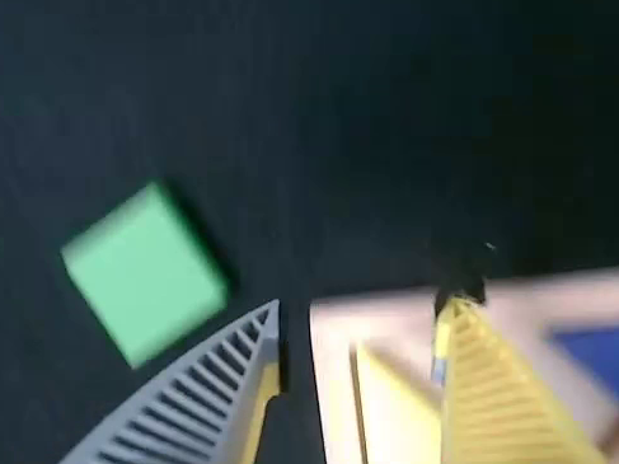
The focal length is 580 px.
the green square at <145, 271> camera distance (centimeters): 16.1
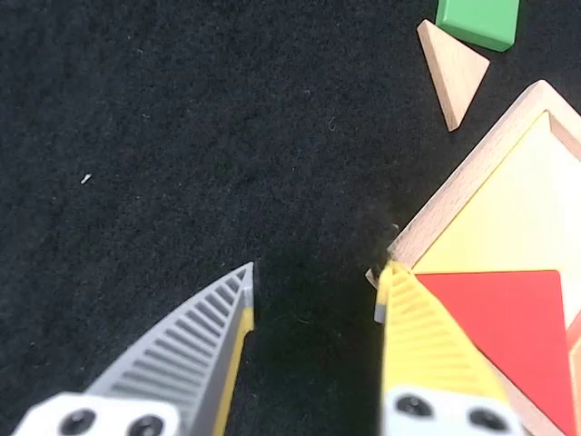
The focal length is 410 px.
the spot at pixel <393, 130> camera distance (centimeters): 17.4
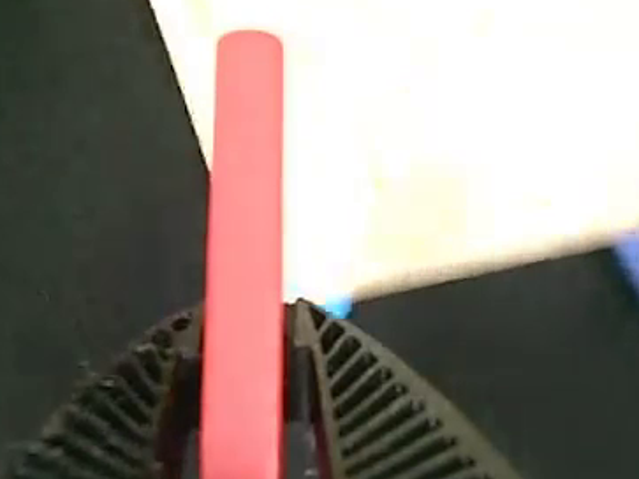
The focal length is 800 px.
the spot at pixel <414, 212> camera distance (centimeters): 18.4
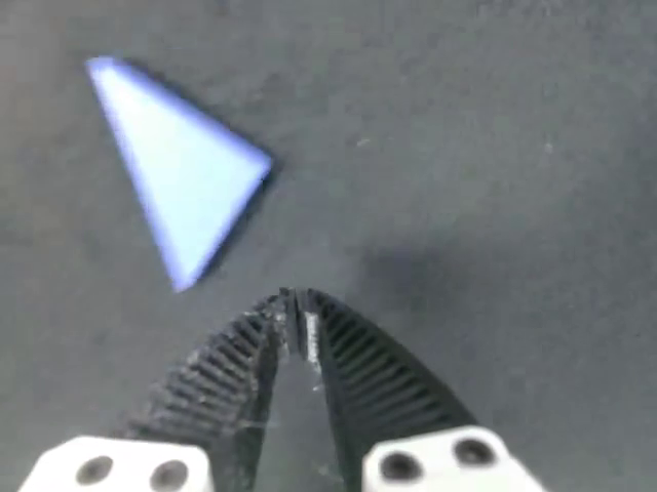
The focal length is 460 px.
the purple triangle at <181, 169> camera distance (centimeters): 12.5
